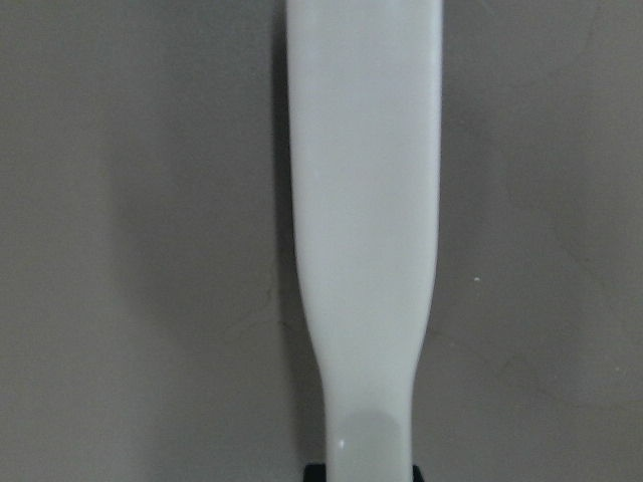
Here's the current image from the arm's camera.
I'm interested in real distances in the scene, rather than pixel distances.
Q: What distance separates pixel <615, 420> from pixel <480, 385>? Answer in a sentence.
A: It comes to 0.061 meters.
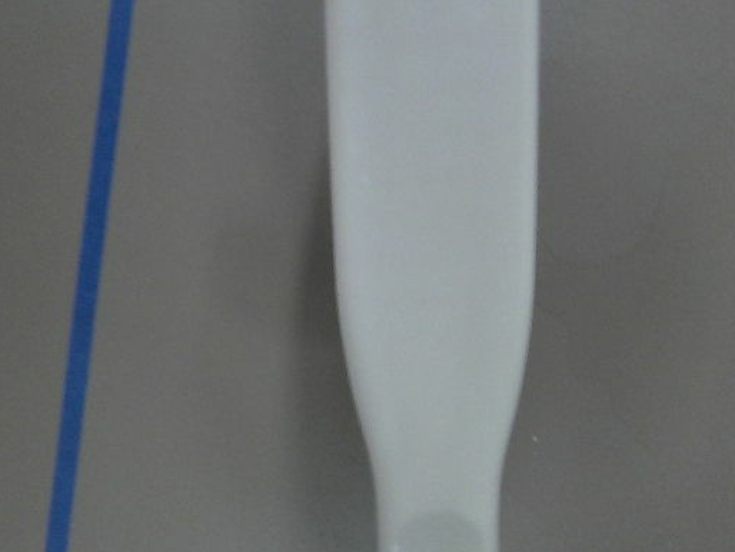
Q: What distance separates pixel <342, 475> from pixel <106, 50>? Answer in a sentence.
A: It comes to 0.209 meters.
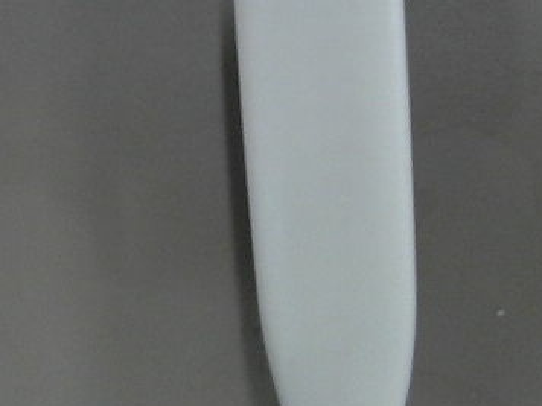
Q: What distance separates pixel <181, 195> from pixel <108, 2>? Answer in a sentence.
A: It comes to 0.064 meters.
